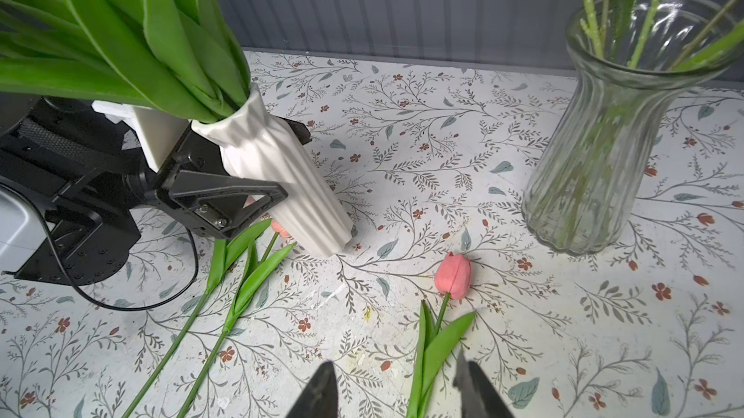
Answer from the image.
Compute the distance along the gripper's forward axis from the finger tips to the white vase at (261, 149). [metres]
The white vase at (261, 149) is 0.167 m ahead.
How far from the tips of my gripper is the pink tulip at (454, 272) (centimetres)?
Close to 23.3 cm.
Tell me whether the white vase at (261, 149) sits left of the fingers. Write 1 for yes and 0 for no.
1
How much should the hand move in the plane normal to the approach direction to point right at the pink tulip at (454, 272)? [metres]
It's 0.051 m right and 0.117 m down in the gripper's frame.
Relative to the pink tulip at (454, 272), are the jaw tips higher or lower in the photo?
In the photo, the jaw tips appear lower than the pink tulip at (454, 272).
